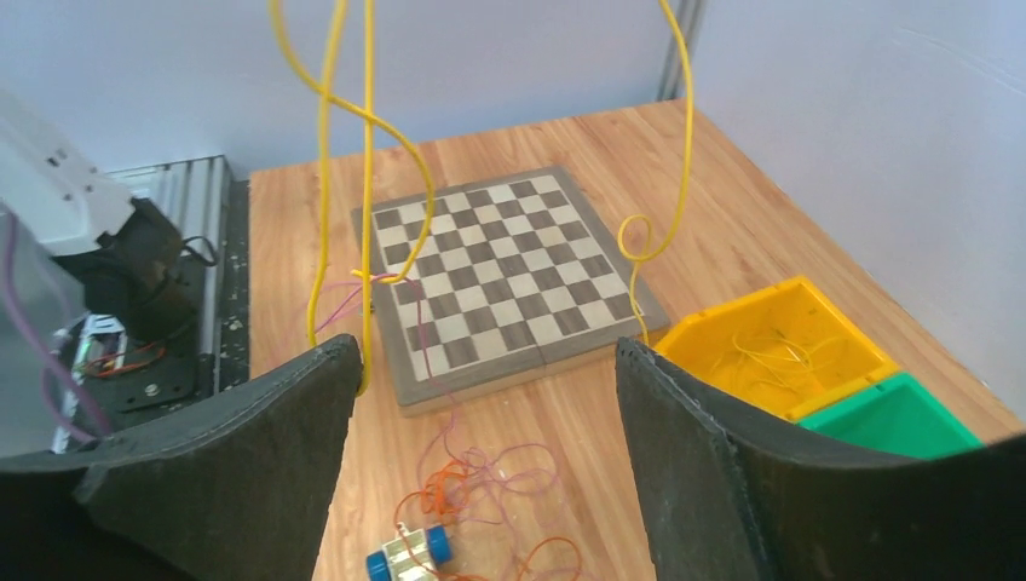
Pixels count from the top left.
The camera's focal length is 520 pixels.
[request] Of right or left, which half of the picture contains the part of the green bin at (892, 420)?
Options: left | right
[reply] right
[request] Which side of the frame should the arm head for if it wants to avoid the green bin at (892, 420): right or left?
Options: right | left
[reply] left
